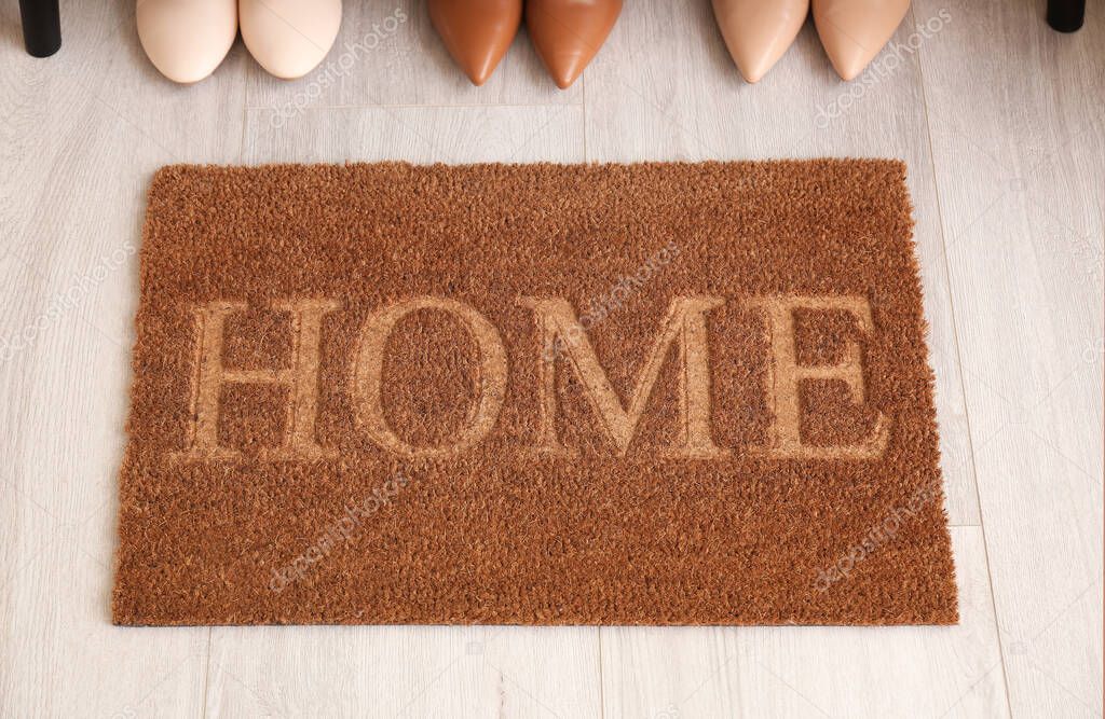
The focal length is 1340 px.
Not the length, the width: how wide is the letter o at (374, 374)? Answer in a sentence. The estimated width of the letter o at (374, 374) is 11.7 centimeters.
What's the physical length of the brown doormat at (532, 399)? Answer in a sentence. Tip to tip, the brown doormat at (532, 399) measures about 59.8 centimeters.
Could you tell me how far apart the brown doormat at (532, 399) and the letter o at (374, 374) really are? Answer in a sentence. The direct distance between the brown doormat at (532, 399) and the letter o at (374, 374) works out to 12.1 centimeters.
